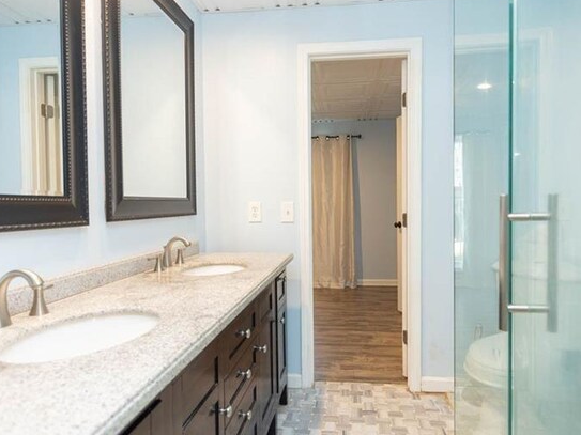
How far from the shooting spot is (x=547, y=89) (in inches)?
51.5

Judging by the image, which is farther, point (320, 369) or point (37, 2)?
point (320, 369)

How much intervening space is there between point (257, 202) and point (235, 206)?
0.46 feet

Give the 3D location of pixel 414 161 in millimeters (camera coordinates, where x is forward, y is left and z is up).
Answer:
(2128, -728, 326)

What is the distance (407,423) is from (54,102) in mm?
2060

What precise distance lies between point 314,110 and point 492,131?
10.6ft

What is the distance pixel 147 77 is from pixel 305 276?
1350 mm

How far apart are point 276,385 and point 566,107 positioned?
1.72 meters

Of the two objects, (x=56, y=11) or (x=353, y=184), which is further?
(x=353, y=184)

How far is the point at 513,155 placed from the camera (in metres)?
1.09

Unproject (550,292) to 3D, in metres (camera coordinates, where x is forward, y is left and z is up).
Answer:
(1.20, -0.88, -0.25)

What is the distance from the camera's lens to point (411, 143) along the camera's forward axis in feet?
7.00

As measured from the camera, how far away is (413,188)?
2.14m

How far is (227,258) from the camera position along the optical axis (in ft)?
6.31

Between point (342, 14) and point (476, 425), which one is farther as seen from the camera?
point (342, 14)

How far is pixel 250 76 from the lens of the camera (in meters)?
2.25

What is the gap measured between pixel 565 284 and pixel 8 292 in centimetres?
173

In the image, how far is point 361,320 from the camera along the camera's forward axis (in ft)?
11.6

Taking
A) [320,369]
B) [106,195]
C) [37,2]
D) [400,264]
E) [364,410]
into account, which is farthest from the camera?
[400,264]

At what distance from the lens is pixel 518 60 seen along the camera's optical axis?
1078 mm

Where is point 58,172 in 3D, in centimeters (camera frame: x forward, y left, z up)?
(117, 71, 14)

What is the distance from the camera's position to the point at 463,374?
1.50 m

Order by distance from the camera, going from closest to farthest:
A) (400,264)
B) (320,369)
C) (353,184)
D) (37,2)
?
(37,2), (320,369), (400,264), (353,184)
